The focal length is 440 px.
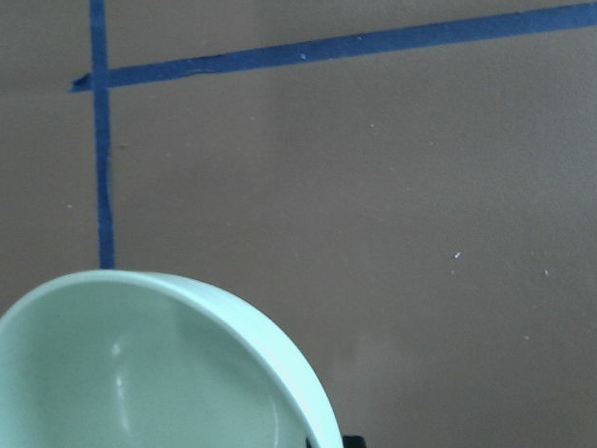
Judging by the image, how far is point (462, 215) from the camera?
200mm

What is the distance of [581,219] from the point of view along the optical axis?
190mm

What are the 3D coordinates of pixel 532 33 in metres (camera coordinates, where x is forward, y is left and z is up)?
(0.193, -0.102, 0.083)

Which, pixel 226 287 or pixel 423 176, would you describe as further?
pixel 226 287

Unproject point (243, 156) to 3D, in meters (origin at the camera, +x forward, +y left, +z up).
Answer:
(0.223, 0.028, 0.034)

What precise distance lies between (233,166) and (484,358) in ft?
0.487

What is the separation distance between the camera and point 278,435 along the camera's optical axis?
18.2cm

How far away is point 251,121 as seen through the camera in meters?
0.222

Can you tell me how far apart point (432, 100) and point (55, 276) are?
0.725 feet

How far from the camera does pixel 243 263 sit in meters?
0.224

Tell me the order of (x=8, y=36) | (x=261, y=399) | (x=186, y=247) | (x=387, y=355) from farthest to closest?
(x=8, y=36)
(x=186, y=247)
(x=387, y=355)
(x=261, y=399)

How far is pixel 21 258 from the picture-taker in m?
0.254

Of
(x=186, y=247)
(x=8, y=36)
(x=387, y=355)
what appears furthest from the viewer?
(x=8, y=36)

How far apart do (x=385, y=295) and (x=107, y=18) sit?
207 mm

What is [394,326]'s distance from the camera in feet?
0.677

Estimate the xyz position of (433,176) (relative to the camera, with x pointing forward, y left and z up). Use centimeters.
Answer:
(20.3, -6.2, 2.2)

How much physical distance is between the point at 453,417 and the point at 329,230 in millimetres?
102

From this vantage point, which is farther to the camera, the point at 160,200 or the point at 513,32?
the point at 160,200

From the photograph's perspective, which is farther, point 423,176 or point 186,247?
point 186,247

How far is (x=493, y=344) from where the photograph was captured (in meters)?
0.197

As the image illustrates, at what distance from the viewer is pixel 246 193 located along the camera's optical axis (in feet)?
0.732

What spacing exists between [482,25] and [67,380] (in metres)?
0.233

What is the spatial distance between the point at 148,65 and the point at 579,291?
23.4 cm
